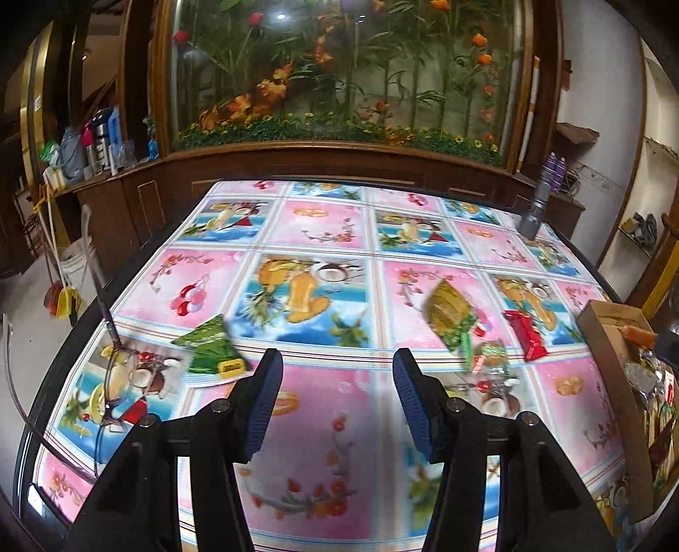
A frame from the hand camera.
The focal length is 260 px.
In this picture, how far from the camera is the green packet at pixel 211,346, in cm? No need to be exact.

Roughly 16 centimetres from the viewpoint.

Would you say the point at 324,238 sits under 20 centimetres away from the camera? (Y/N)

N

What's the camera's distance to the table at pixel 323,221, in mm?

The depth is 379 millimetres.

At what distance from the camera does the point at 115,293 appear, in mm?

About 229 millimetres from the camera.

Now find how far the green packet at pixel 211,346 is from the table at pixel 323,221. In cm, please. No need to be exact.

Somewhere around 26 centimetres.

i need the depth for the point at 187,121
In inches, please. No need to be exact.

36 inches from the camera.

